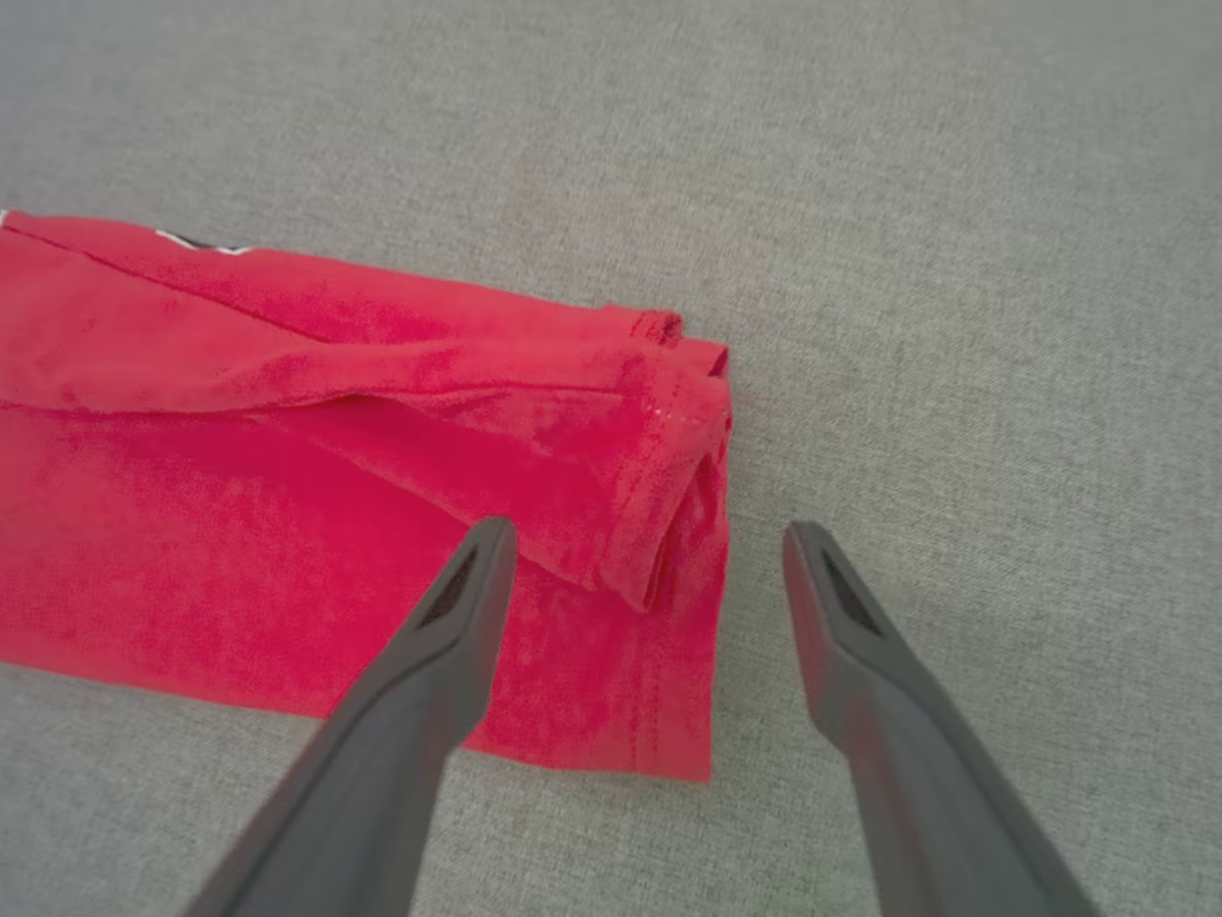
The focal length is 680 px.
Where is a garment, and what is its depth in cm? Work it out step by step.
Position in the image: (142, 446)
Endpoints: (187, 694), (275, 250)
Apparent size = sqrt((275 - 187)^2 + (694 - 250)^2) = 453 px
Real size ≈ 12.0 cm
Depth = focal length * real size / apparent size = 680 * 12.0 / 453 = 18.0 cm
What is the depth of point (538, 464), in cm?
15.0
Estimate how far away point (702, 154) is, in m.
0.219
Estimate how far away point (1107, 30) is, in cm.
24.5
